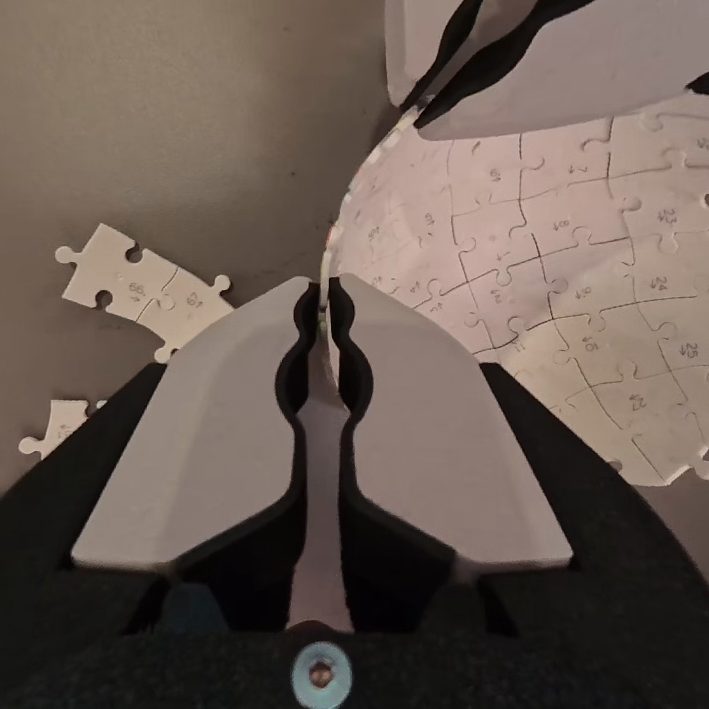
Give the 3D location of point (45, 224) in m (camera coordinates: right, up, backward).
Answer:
(-0.105, 0.044, -0.165)

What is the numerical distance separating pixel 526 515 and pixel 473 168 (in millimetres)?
126

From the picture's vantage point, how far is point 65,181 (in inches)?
6.45

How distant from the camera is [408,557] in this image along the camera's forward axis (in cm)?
7.0

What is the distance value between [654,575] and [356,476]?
3.8 cm

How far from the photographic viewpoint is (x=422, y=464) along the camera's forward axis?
0.08 m

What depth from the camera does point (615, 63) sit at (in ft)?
0.28

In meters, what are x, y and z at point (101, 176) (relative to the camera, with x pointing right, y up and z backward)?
(-0.086, 0.061, -0.166)

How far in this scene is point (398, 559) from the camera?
0.07 metres

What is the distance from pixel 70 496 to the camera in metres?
0.07

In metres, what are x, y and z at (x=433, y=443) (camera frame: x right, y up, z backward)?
(0.012, -0.013, -0.080)

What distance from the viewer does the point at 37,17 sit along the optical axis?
0.498ft

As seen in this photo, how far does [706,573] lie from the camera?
0.26 metres

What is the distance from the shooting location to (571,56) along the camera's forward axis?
8.6 centimetres
